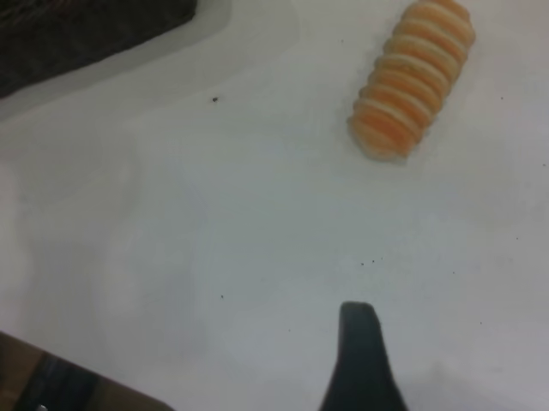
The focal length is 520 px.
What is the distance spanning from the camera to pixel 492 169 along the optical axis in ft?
1.382

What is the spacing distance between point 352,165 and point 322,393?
180 millimetres

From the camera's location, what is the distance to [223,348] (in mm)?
394

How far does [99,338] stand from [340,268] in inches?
7.63

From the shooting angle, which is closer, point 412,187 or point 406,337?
point 406,337

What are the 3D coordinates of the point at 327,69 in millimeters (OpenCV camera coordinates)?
(51, -124, 462)

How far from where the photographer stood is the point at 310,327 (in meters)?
0.394

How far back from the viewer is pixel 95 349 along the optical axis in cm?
40.2

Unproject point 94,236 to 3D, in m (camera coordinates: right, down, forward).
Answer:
(-0.144, 0.022, 0.431)

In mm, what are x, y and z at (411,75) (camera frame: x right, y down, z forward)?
(109, -104, 405)

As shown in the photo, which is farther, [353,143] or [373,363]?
[353,143]

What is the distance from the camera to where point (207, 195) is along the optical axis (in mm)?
434

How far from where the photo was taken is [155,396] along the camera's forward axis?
1.274 ft

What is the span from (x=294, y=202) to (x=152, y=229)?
0.119m

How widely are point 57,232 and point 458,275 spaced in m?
0.322

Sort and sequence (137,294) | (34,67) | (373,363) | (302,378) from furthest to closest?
(34,67), (137,294), (302,378), (373,363)

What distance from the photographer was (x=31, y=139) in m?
0.465

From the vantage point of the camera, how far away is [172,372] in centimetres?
39.2

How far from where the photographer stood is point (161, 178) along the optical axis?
44.3 centimetres

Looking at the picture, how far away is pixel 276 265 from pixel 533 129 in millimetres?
236

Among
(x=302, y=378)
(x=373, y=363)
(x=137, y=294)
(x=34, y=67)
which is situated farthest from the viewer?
(x=34, y=67)

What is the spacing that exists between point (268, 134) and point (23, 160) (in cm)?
21.4
